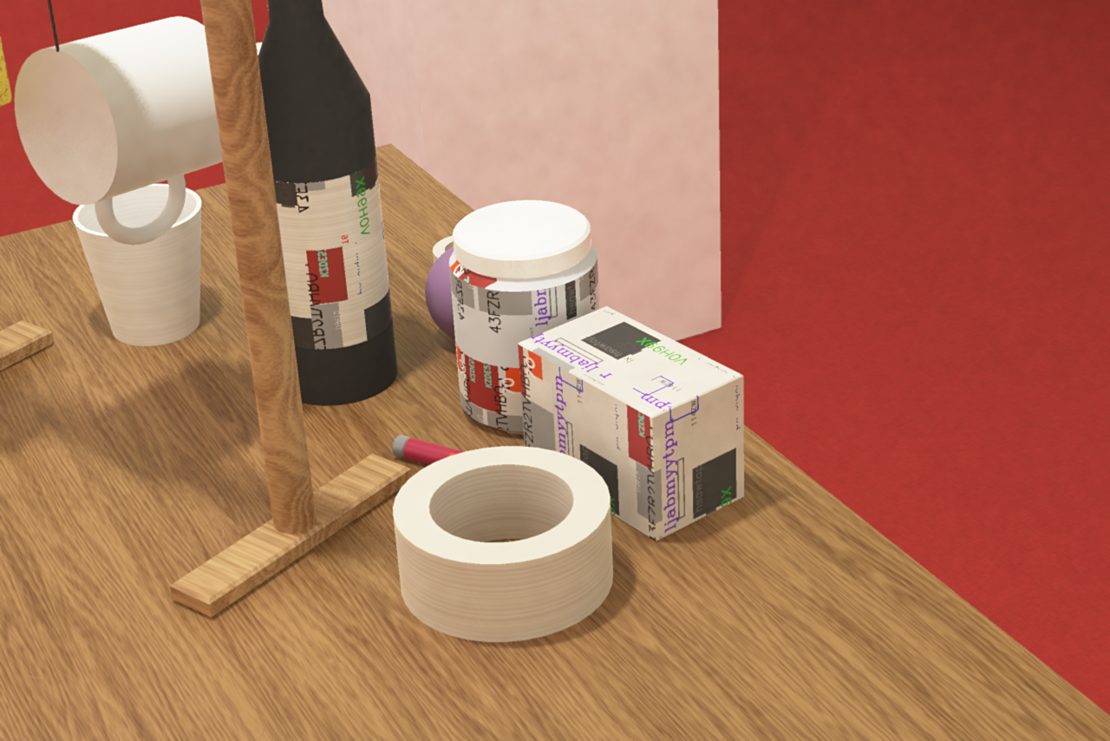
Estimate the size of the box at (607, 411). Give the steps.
Physical span ~ 14.2 cm
Edges: (519, 367), (743, 480)
Span in pixels = sqrt((743 - 519)**2 + (480 - 367)**2) = 251 px
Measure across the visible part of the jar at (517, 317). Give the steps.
Physical span ~ 8.2 cm
Edges: (454, 322), (593, 311)
Span in pixels = sqrt((593 - 454)**2 + (322 - 311)**2) = 139 px
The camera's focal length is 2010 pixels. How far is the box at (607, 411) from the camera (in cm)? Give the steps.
Distance from the camera = focal length * physical span / span in pixels = 2010 * 14.2 / 251 = 113.7 cm
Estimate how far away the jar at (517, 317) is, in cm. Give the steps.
Distance from the camera = focal length * physical span / span in pixels = 2010 * 8.2 / 139 = 118.6 cm
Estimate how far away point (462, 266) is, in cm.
117.5
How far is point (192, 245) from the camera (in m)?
1.312
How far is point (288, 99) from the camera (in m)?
1.158
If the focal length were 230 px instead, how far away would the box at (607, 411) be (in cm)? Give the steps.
Distance from the camera = focal length * physical span / span in pixels = 230 * 14.2 / 251 = 13.0 cm
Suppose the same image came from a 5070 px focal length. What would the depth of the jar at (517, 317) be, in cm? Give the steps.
Distance from the camera = focal length * physical span / span in pixels = 5070 * 8.2 / 139 = 299.1 cm
